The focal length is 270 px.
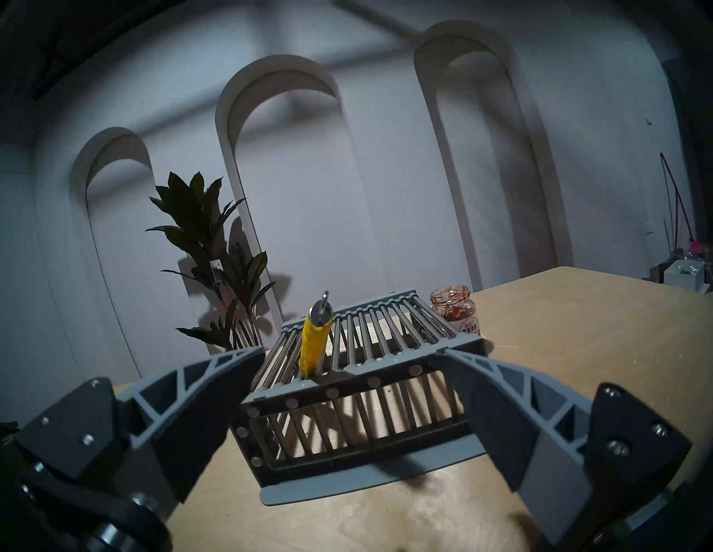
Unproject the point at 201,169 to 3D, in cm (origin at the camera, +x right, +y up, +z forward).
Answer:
(-92.8, 65.4, 156.2)

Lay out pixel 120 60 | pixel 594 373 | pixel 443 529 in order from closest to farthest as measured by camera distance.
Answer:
pixel 443 529 → pixel 594 373 → pixel 120 60

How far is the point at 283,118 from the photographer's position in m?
1.721

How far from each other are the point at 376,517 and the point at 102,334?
2396mm

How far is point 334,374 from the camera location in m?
0.212

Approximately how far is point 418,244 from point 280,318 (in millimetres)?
1038

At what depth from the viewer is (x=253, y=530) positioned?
0.174m

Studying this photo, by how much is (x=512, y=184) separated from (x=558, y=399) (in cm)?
215.3

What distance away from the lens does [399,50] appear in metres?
1.503

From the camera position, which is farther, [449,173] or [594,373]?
[449,173]

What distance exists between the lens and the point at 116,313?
1.837 meters

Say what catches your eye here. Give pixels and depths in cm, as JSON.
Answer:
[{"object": "knife", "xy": [314, 338], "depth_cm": 17.4}, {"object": "jam jar", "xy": [454, 312], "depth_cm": 31.8}]

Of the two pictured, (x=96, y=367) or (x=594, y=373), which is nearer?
(x=594, y=373)

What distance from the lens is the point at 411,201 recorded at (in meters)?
1.617

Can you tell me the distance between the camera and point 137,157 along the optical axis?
67.11 inches

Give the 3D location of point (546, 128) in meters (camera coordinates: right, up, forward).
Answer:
(1.288, 0.984, 1.571)

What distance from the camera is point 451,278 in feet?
5.508

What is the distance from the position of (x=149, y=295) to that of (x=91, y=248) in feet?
2.006
